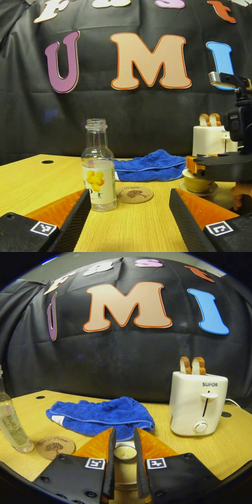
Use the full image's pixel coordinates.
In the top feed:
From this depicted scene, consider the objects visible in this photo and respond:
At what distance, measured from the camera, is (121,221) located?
22.4cm

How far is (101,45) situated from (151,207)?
71.1cm

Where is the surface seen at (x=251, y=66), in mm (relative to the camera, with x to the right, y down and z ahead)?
(683, -365, 572)

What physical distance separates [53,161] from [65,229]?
2.061 feet

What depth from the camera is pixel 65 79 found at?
0.610 meters

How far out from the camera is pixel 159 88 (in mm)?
615

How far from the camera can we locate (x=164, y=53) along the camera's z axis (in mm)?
588

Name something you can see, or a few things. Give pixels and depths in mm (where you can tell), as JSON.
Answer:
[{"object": "uncapped water bottle", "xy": [98, 167]}, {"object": "round coaster", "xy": [135, 194], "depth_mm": 328}]

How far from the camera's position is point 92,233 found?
18.7 cm

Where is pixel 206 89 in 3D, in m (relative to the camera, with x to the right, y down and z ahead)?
(0.361, -0.188, 0.610)

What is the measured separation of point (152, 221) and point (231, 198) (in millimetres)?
187

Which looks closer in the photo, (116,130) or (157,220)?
(157,220)

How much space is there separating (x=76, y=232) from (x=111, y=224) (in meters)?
0.162

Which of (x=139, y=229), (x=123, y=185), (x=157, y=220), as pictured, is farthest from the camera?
(x=123, y=185)

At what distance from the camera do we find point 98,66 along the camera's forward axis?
621 mm

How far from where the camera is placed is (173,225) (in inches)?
7.83

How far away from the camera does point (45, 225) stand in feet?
0.221

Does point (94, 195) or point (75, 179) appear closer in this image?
point (94, 195)
